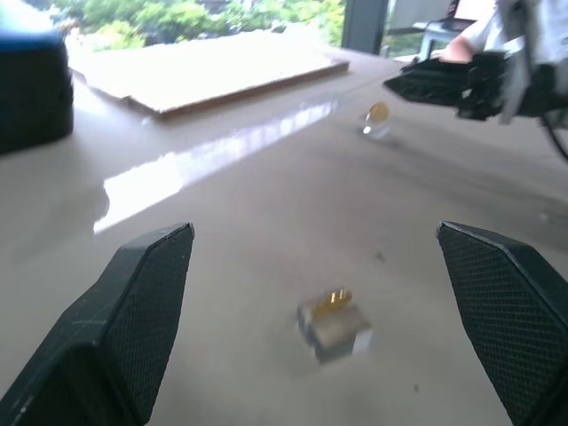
Query: Depth reading at the spot at pixel x=547, y=224? I need it in centimeters. Reply in plain English.
Result: The depth is 27.5 cm.
Query: The spot at pixel x=247, y=387 — depth? I need it in centimeters. Reply in plain English.
Result: About 15.5 cm.
Query: The spot at pixel x=125, y=137 closer than the spot at pixel x=269, y=216? (yes/no)
Result: No
Query: Give the 3D distance separating the spot at pixel x=269, y=216 and the spot at pixel x=125, y=137. I need it in centimeters. Reply in plain English.
Result: 21.1 cm
